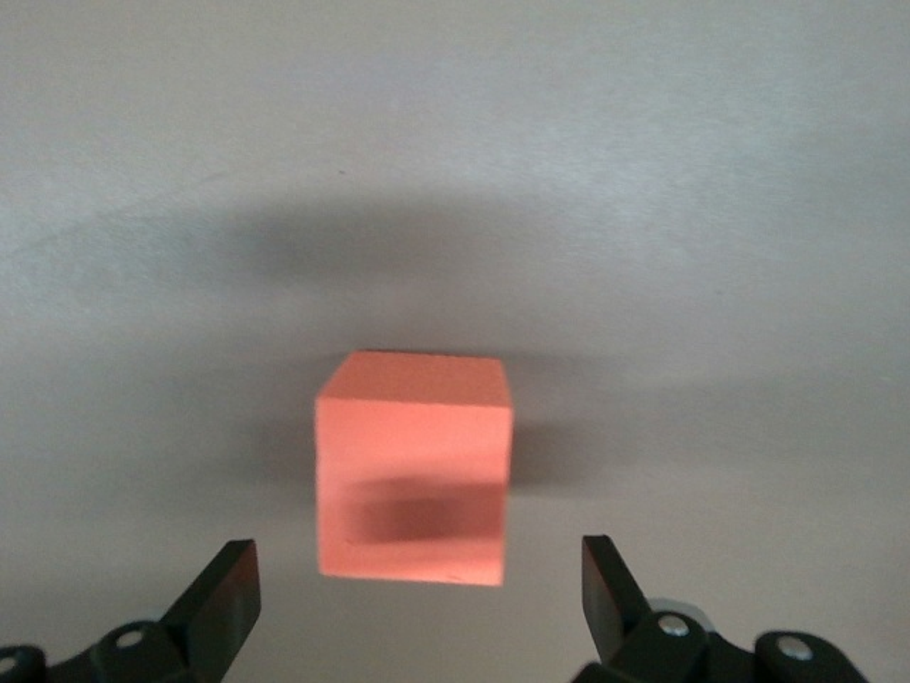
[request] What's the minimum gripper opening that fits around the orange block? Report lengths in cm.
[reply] Roughly 6.1 cm.
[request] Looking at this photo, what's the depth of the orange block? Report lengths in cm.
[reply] Somewhere near 17.1 cm.
